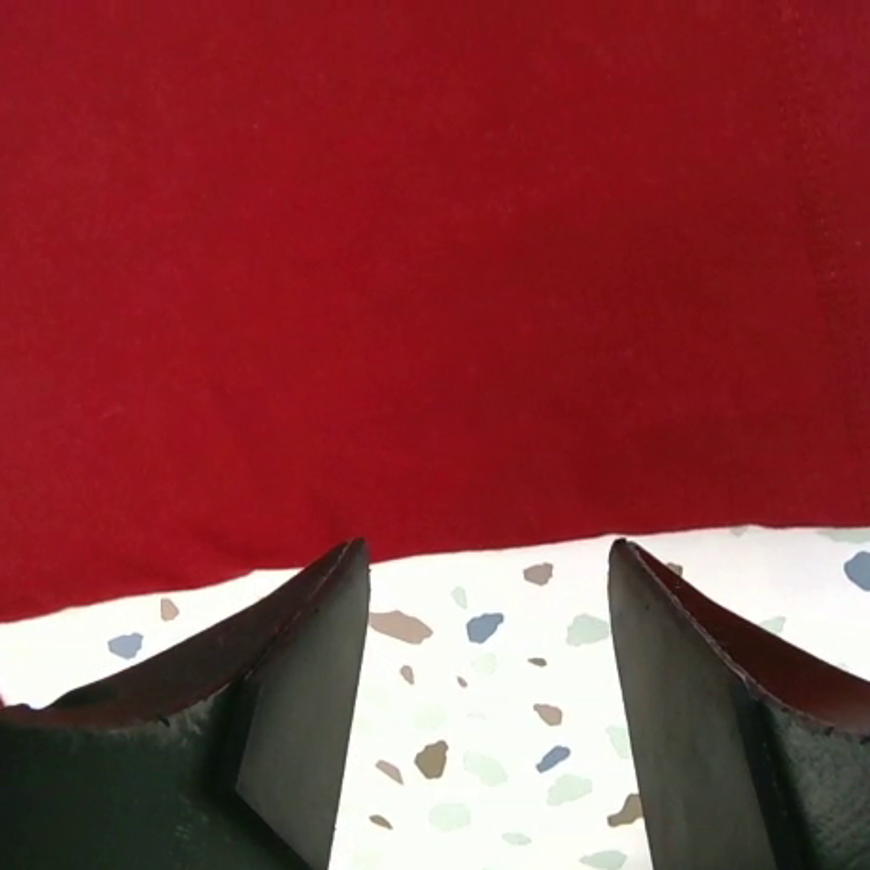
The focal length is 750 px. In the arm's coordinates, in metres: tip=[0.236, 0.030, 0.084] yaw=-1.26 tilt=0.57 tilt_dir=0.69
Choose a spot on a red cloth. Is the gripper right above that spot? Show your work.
Red cloth: at (254, 284)
Going straight down, the gripper lands at: (548, 440)
Gap right in the image ≈ -0.089 m
Gap up in the image ≈ 0.042 m
Image right, in the arm's axes = (cos(yaw), sin(yaw)) = (cos(-1.26), sin(-1.26)) = (0.306, -0.952)
Image up, in the arm's axes = (-sin(yaw), cos(yaw)) = (0.952, 0.306)
Move = gap right × image right + gap up × image up = -0.089 × (0.306, -0.952) + 0.042 × (0.952, 0.306) = (0.013, 0.098) m
Target = tip + move = (0.236, 0.030) + (0.013, 0.098) = (0.249, 0.128) m
Distance to move = √(0.013² + 0.098²) = 0.099 m
Lined up (within 0.02 m)? 0.099 ≥ 0.02, so no
